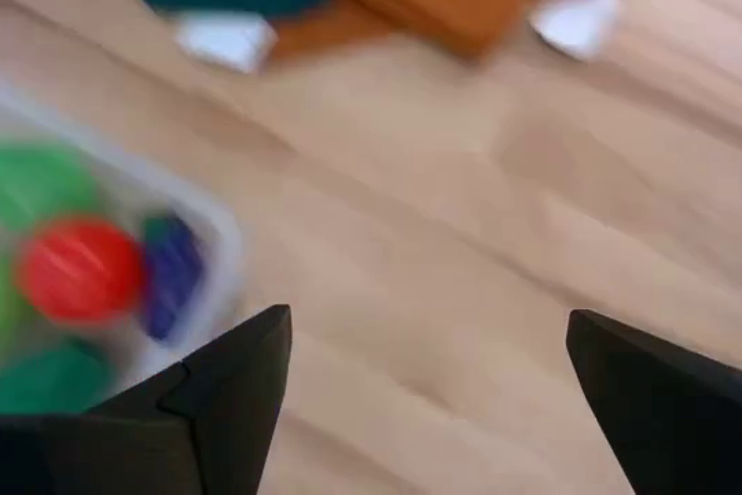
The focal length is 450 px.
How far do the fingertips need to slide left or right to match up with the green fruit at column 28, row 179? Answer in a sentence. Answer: Centering the tool tip on the green fruit at column 28, row 179 calls for a sideways translation of 0.185 metres to the left.
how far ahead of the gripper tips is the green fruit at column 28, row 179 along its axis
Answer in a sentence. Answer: Depth-wise, along the approach, the green fruit at column 28, row 179 lies in front of the fingers by 0.117 metres.
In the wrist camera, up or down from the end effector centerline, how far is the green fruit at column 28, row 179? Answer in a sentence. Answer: In gripper coordinates, the vertical delta from the gripper's pointing axis to the green fruit at column 28, row 179 is 0.012 metres up.
